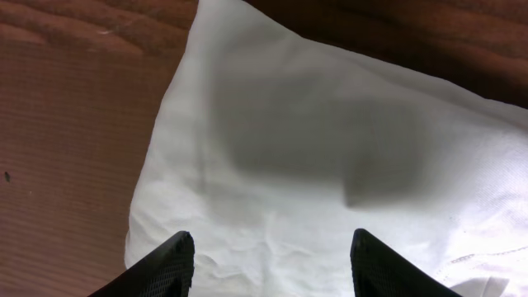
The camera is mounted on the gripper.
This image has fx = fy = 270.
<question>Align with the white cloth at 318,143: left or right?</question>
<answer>Right.</answer>
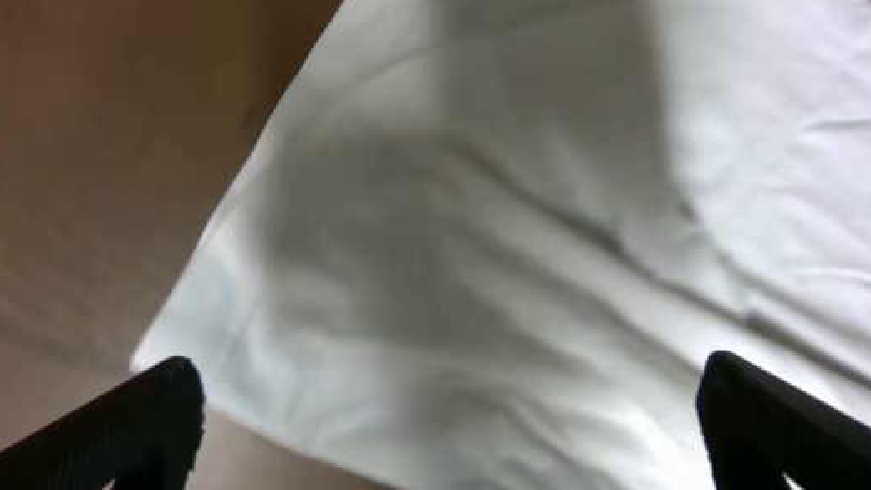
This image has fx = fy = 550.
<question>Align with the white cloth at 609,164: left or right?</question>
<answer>Right.</answer>
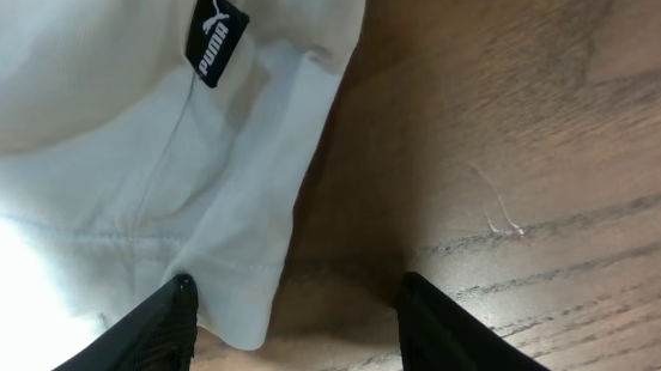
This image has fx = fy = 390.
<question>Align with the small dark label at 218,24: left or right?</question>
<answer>Left.</answer>
